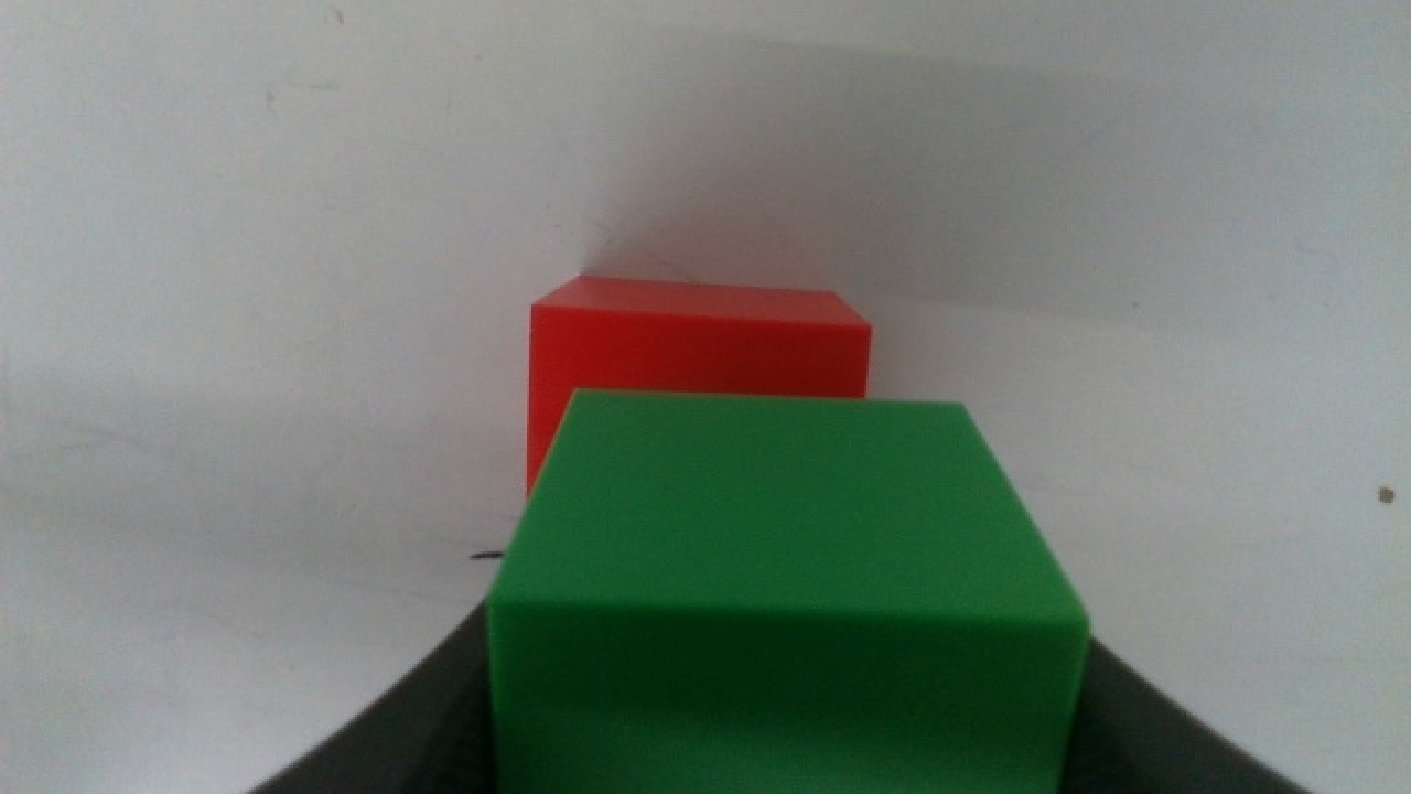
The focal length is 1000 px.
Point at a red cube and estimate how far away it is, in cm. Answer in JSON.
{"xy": [625, 334], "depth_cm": 15.7}
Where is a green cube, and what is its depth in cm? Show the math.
Pixel: (790, 620)
Opposite edges: (492, 592), (1072, 592)
Apparent size = 1072 - 492 = 580 px
Real size ≈ 5.5 cm
Distance = focal length · real size / apparent size = 1000 · 5.5 / 580 = 9.5 cm
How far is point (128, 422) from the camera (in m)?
0.207
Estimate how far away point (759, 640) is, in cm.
9.0
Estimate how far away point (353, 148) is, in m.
0.190
